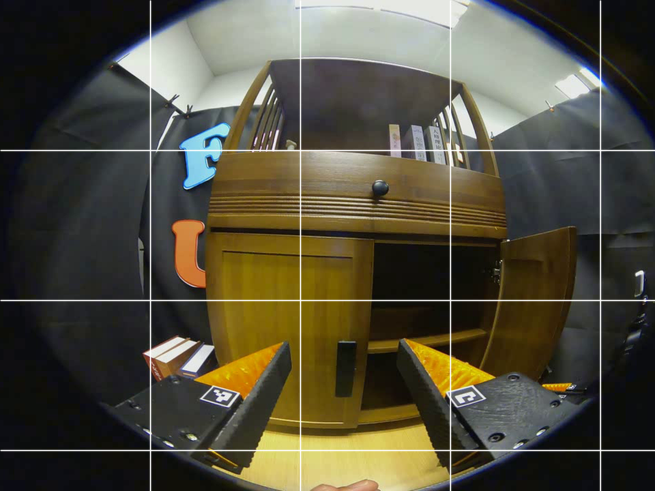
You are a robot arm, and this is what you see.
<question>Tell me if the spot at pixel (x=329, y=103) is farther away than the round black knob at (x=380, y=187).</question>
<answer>yes</answer>
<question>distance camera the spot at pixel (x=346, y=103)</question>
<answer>57.1 cm.</answer>
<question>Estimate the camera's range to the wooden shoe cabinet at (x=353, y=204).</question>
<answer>About 31.6 cm from the camera.</answer>
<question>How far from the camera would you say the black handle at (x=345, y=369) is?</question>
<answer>About 31.6 cm from the camera.</answer>
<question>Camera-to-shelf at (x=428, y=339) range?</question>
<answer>34.7 cm, roughly.</answer>
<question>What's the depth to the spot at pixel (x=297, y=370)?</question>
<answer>The spot at pixel (x=297, y=370) sits about 32.3 cm away.</answer>
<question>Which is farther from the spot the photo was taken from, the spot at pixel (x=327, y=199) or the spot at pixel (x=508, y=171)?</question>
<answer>The spot at pixel (x=508, y=171) is further away.</answer>
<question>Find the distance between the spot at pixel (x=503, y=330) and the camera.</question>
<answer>About 28.5 cm from the camera.</answer>
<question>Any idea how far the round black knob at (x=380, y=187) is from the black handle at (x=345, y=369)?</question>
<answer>Just about 34.0 cm.</answer>
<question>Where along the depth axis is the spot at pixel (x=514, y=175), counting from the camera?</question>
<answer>Roughly 79.0 cm.</answer>
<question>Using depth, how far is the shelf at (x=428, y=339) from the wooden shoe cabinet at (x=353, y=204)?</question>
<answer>Roughly 31.2 cm in a straight line.</answer>
